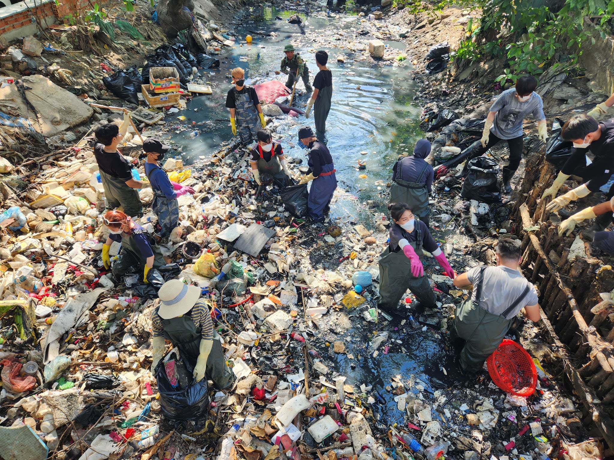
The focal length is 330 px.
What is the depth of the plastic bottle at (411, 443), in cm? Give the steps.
Opposite edges: (401, 431), (423, 454)
True size ≈ 30.5 cm
Size in pixels = √((423 - 401)² + (454 - 431)²) = 32 px
Distance = focal length · true size / size in pixels = 330 · 30.5 / 32 = 314.5 cm
